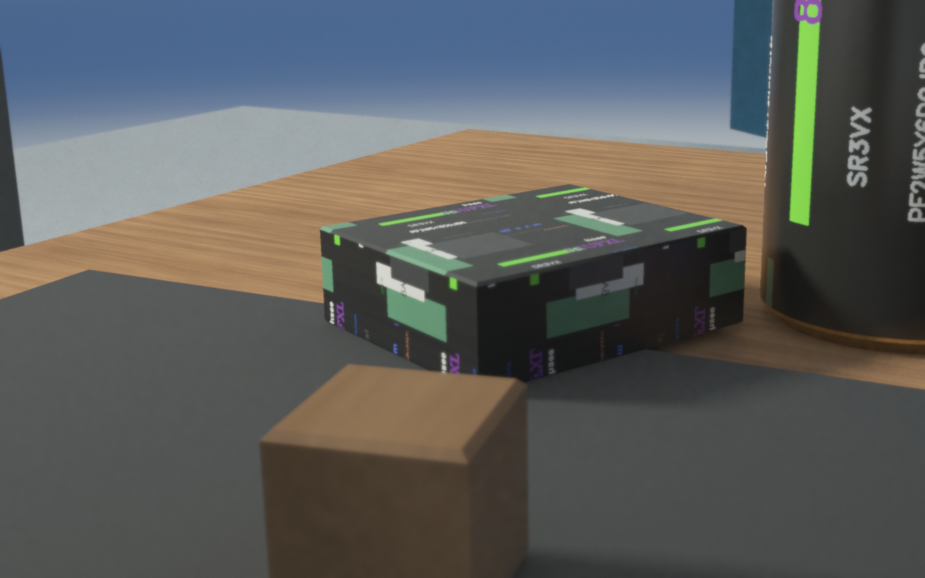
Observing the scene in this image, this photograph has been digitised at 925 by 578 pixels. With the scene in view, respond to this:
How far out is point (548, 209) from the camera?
353mm

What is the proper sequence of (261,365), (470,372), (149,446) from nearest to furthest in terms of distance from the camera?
(149,446) → (470,372) → (261,365)

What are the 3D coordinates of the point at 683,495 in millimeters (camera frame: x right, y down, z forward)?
(41, 39, 239)

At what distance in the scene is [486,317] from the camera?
0.287 metres

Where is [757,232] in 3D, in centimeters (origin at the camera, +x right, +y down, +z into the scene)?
(10.2, -2.0, 44.4)

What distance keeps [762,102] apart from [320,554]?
5.176 metres

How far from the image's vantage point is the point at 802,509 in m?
0.233

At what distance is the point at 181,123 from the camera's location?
5.896 metres

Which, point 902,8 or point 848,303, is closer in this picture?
point 902,8

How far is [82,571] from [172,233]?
259 mm

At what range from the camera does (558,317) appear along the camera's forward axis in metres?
0.300

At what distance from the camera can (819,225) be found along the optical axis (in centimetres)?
32.0

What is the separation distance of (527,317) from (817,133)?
8.8 cm

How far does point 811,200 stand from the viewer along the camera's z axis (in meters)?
0.321

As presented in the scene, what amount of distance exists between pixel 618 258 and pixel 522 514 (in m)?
0.108

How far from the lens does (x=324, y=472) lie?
7.39 inches

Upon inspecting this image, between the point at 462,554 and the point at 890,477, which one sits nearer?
the point at 462,554
